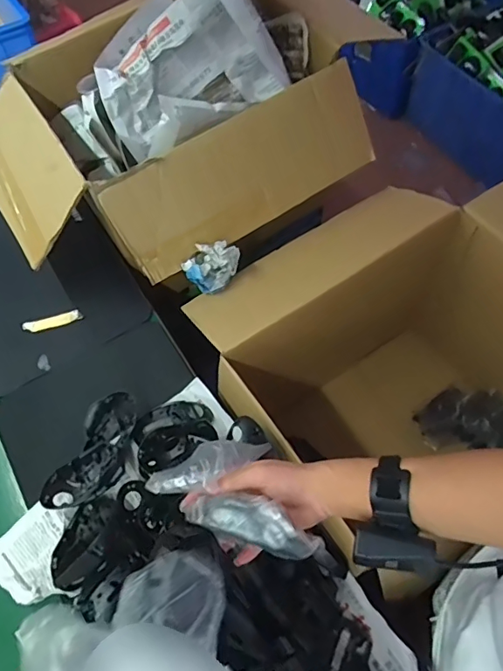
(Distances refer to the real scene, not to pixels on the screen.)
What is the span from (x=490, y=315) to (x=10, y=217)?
88.9 centimetres

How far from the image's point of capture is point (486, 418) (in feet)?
3.212

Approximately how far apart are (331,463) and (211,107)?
633 mm

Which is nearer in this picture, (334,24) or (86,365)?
(86,365)

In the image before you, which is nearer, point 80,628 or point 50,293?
point 80,628

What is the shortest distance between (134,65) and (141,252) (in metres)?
0.326

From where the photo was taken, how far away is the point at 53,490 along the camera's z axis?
0.676m

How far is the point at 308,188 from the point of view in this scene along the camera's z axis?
34.27 inches

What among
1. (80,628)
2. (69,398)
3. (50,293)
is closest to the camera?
(80,628)

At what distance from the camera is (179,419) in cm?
72.1

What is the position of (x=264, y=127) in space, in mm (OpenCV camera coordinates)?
(21, -344, 805)

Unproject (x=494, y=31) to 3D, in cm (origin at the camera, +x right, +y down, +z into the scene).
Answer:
(81.6, -101.8, 162.8)

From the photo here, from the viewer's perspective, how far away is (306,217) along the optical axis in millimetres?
1256

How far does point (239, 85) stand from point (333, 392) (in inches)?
26.76

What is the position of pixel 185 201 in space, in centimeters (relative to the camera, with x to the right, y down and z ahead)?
(-11.0, -22.3, 80.7)

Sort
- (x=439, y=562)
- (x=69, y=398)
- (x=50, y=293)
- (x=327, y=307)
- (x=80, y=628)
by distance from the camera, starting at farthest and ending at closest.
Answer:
(x=327, y=307)
(x=50, y=293)
(x=69, y=398)
(x=439, y=562)
(x=80, y=628)

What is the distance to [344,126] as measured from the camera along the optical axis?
0.851 meters

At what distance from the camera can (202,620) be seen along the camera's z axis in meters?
0.375

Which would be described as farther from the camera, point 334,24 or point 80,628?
point 334,24

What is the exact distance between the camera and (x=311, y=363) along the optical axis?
114.2cm

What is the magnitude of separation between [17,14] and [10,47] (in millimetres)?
92

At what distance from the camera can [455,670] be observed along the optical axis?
43.1cm

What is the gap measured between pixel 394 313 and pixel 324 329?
160 mm
